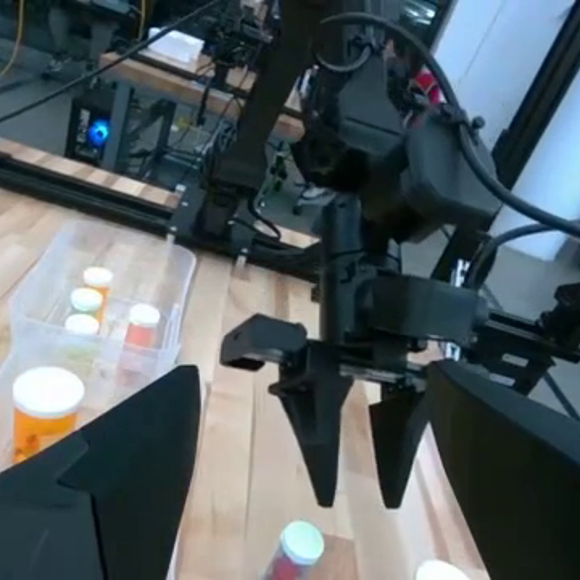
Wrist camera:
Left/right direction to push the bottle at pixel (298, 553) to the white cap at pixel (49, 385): left.
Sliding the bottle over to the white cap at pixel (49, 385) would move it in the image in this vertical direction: up.
